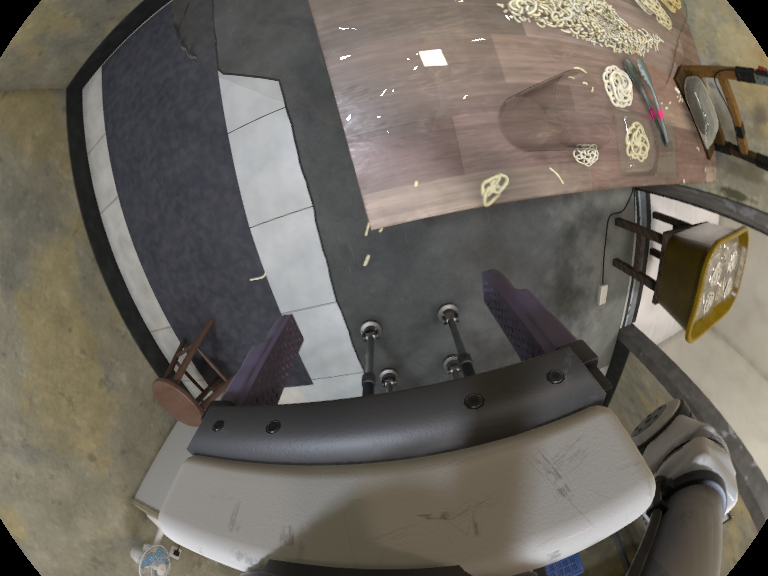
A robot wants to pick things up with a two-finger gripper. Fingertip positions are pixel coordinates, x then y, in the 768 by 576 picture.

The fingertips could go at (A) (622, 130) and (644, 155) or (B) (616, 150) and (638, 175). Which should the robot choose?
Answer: A

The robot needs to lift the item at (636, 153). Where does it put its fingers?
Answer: [[629, 120], [635, 162]]

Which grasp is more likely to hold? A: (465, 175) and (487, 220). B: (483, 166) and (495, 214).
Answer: B

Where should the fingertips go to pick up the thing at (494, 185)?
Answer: [[485, 171], [500, 207]]

